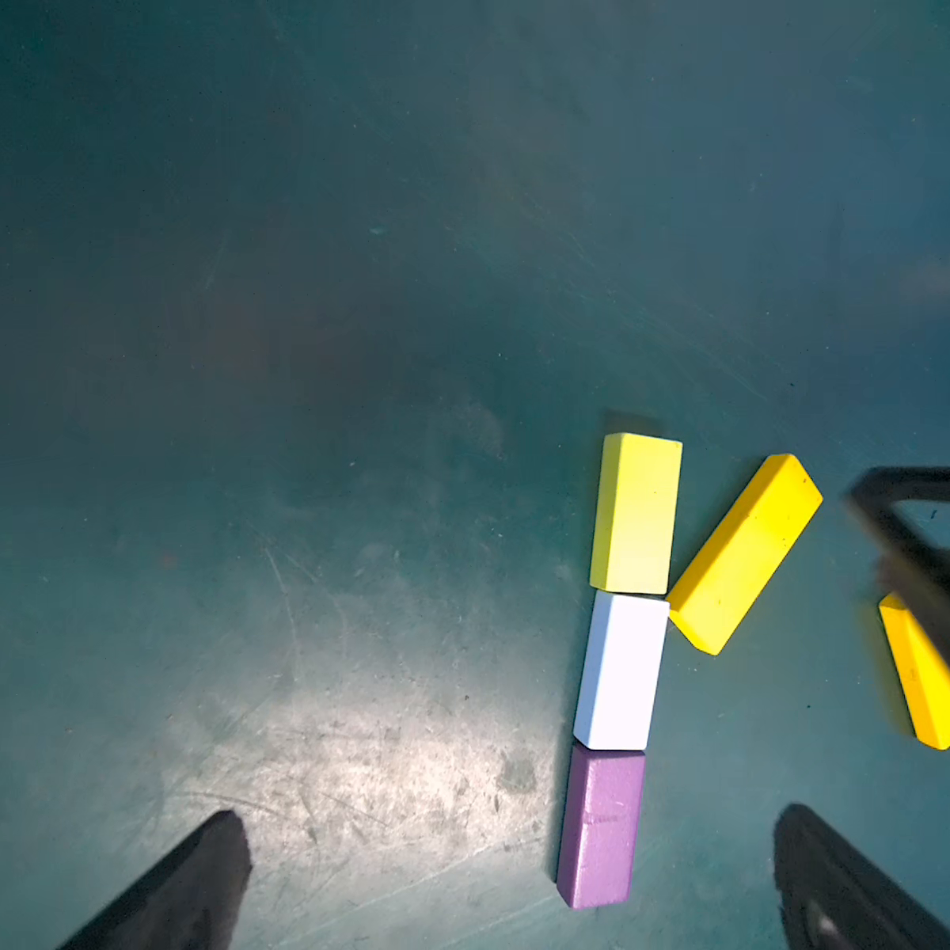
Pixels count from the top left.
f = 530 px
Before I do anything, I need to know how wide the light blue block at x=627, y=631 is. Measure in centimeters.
3.2
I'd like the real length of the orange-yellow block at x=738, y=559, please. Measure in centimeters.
8.9
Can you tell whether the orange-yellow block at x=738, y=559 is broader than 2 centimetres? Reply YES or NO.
YES
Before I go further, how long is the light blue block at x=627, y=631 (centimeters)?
5.9
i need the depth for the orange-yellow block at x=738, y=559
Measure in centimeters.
23.2
